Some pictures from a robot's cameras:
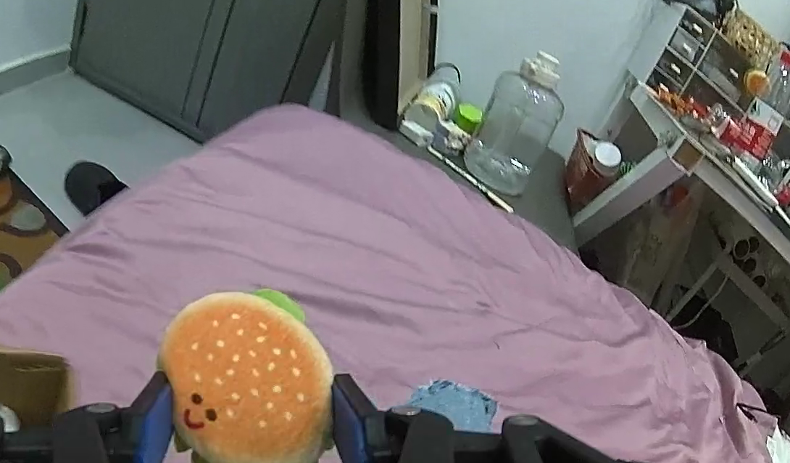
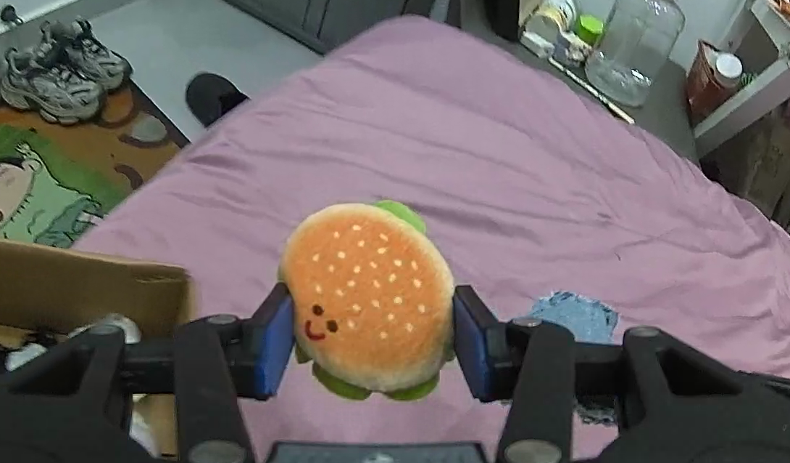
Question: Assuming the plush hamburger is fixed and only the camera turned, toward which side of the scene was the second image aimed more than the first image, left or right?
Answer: left

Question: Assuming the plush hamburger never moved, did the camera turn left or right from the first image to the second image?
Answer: left

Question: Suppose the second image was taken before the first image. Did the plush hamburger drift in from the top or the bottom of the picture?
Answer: the top

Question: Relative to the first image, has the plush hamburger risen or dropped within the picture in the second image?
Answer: risen

